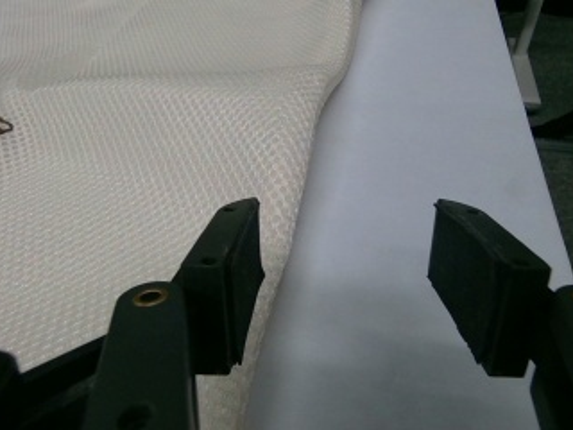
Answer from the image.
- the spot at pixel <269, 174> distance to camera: 18 cm
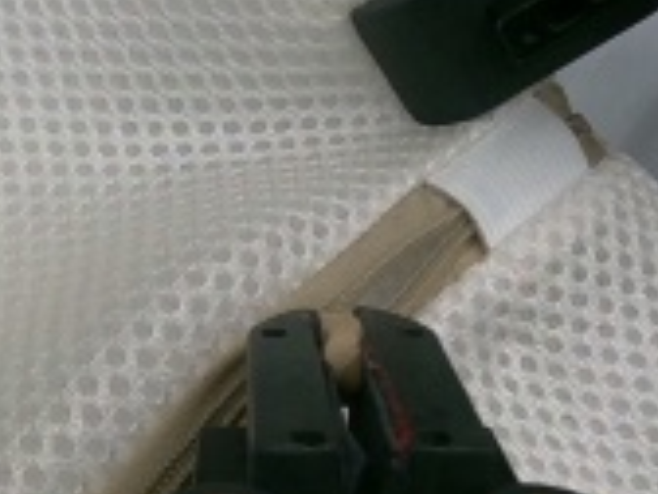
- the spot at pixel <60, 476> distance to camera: 9 cm
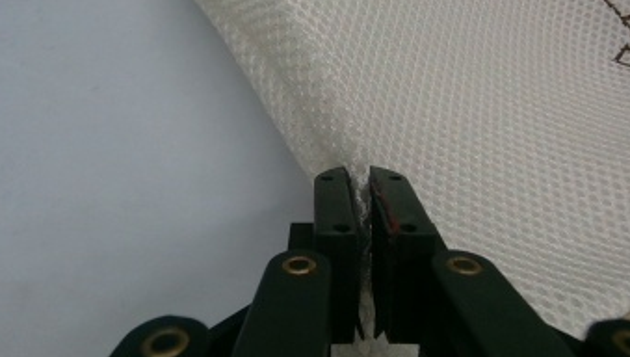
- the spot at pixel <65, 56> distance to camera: 17 cm
